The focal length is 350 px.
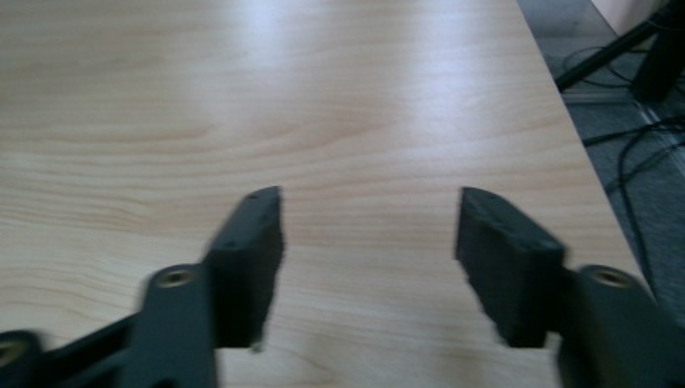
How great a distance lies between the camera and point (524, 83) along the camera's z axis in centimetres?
21.5

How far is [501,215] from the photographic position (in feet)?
0.259

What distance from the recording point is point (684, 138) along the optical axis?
111.8 centimetres

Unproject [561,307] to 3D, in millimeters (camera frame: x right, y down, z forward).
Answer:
(44, 23, 69)

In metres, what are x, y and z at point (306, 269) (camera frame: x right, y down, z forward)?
(-0.015, 0.031, 0.144)

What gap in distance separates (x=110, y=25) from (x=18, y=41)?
10.0 cm

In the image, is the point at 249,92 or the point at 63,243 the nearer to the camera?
the point at 63,243

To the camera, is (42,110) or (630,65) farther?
(630,65)

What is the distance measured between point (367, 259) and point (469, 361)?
0.051 m

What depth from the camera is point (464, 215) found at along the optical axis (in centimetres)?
8.8

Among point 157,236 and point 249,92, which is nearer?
point 157,236

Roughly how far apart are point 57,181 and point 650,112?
1.622 meters

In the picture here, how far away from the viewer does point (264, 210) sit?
8.3 centimetres

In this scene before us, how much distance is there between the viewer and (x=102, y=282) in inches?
5.96

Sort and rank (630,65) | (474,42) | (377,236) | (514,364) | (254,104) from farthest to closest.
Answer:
(630,65)
(474,42)
(254,104)
(377,236)
(514,364)

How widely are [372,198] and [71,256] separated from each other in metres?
0.143

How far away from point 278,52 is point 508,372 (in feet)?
0.862

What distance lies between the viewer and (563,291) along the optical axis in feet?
0.225

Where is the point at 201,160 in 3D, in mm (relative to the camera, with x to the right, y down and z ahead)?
(-80, -19, 199)

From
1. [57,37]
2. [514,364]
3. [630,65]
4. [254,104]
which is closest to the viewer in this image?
[514,364]

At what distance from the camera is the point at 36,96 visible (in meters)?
0.281

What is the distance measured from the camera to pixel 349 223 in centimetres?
15.7

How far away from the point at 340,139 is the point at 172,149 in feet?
0.333
